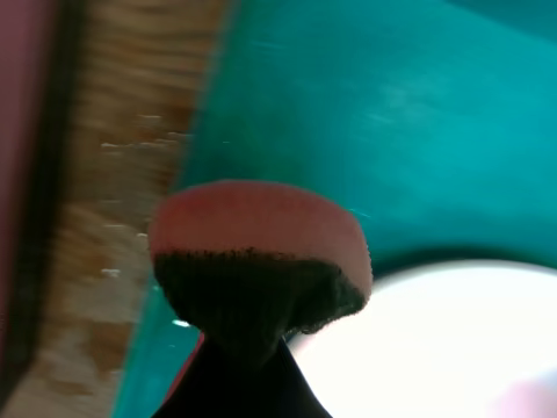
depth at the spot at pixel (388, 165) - 16.8 cm
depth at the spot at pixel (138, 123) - 16.7 cm
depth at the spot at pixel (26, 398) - 21.9 cm
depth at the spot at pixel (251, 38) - 15.4 cm
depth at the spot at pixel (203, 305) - 7.5 cm
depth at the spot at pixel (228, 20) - 15.3 cm
